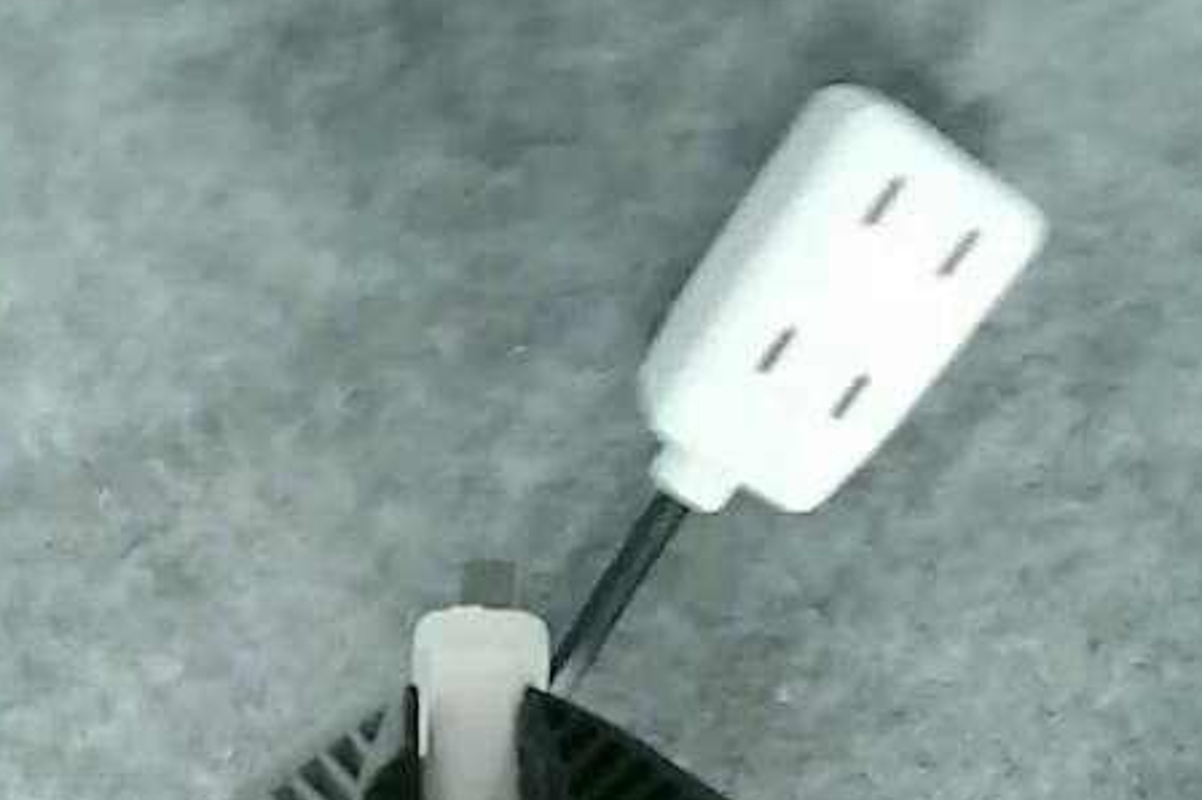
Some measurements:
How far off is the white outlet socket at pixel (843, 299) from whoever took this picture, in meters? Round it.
0.15

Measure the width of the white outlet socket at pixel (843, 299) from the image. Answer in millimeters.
34

